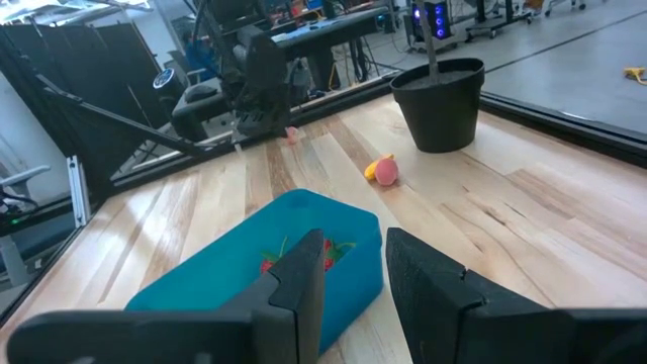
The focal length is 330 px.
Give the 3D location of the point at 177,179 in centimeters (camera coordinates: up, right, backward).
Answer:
(0.8, -30.8, -68.4)

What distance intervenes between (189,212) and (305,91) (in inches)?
10.88

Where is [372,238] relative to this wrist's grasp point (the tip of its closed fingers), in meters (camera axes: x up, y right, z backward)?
(-0.023, 0.026, -0.140)

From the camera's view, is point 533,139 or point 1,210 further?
point 1,210

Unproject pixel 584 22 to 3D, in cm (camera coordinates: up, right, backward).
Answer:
(177.0, 286.5, -357.7)

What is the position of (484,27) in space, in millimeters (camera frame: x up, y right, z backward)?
(1889, 1943, -3950)

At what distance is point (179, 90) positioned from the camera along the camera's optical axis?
148.9 centimetres

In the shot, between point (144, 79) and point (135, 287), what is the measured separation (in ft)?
12.938

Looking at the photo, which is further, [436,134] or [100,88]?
[100,88]

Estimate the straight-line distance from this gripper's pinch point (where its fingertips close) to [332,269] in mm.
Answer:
124

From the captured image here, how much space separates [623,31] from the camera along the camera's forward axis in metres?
2.995

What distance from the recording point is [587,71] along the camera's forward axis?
99.72 inches

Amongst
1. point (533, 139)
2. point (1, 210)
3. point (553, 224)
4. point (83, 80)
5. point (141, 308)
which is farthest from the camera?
point (83, 80)

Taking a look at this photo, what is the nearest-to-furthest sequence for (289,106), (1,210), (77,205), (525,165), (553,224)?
(553,224) < (525,165) < (289,106) < (77,205) < (1,210)

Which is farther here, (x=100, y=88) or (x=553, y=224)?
(x=100, y=88)

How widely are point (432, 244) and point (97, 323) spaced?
30.8 centimetres

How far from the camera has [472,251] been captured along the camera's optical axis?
290 mm

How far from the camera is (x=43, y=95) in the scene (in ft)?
1.979

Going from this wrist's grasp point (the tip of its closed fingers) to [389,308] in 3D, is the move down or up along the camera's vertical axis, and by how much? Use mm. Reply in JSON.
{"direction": "down", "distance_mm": 84}

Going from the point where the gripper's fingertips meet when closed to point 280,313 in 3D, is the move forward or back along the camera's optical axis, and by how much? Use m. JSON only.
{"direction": "back", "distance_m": 0.056}

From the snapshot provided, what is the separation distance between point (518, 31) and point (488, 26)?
0.427 m

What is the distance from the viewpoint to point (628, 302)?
0.215m

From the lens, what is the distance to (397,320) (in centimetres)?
25.5

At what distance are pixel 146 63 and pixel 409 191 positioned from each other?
421.2 cm

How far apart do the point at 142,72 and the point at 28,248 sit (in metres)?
2.795

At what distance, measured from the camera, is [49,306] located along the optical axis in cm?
41.3

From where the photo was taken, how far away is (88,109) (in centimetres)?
63.0
